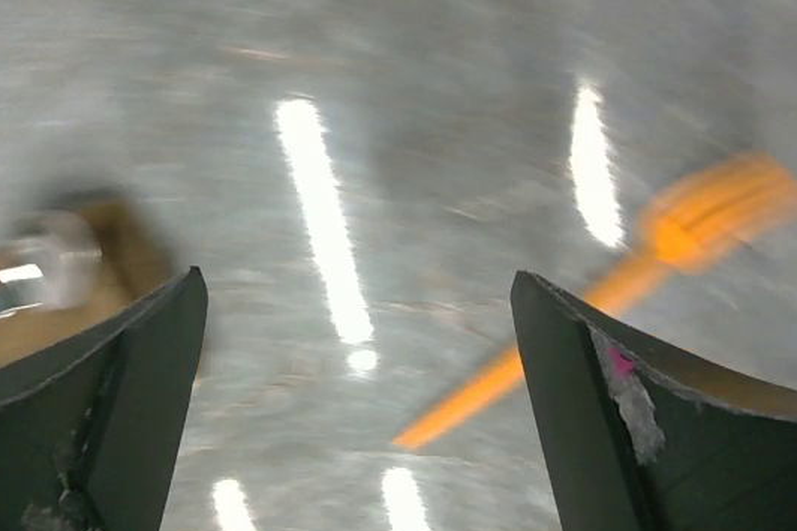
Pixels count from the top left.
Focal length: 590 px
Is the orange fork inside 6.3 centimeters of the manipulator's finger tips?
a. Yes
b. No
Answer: b
